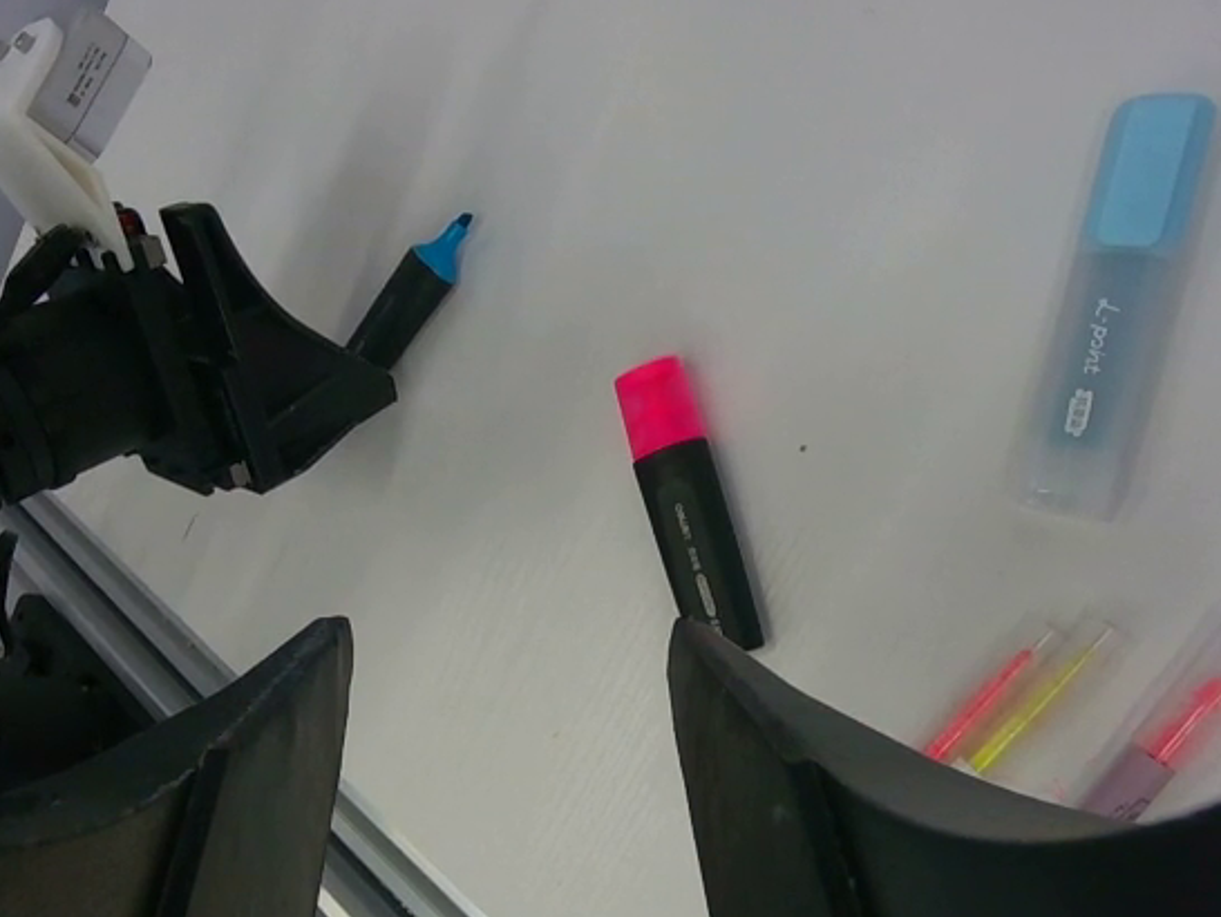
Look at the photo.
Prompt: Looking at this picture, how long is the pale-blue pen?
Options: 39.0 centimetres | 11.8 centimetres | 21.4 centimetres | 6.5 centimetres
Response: 11.8 centimetres

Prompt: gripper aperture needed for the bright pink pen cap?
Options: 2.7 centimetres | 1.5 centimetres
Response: 2.7 centimetres

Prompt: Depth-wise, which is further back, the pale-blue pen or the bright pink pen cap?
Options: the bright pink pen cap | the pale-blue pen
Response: the bright pink pen cap

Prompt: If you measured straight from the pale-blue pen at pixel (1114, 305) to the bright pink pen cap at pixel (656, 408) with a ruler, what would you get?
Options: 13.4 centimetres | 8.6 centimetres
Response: 13.4 centimetres

